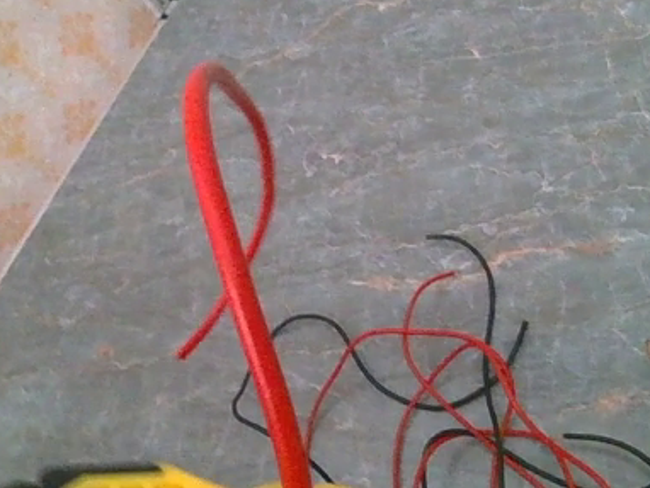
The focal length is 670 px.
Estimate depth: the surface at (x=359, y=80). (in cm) 57.1 cm
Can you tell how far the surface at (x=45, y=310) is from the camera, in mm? 589 mm
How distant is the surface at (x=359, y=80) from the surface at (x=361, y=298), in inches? 8.1 in
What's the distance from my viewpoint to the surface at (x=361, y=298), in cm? 46.5 cm
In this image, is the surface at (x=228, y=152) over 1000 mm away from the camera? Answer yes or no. No
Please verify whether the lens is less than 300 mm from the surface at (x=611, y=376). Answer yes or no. No
